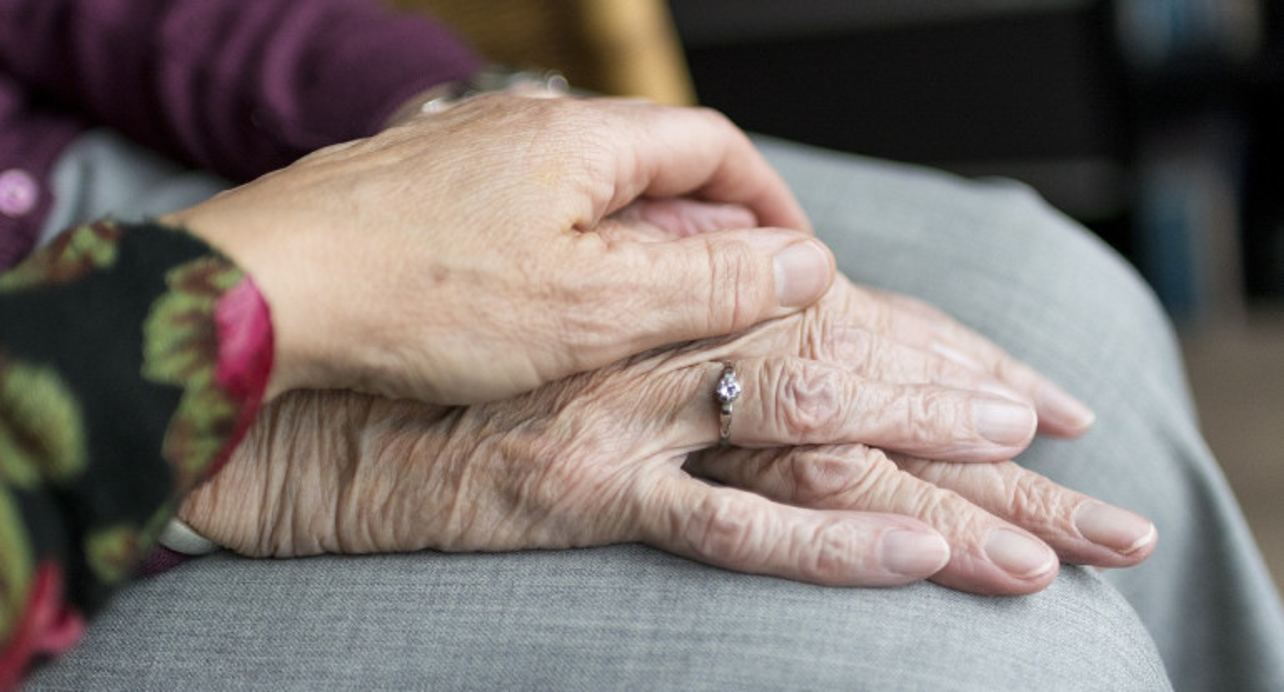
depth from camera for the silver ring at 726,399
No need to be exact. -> 37 centimetres
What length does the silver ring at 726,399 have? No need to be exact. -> 2 centimetres
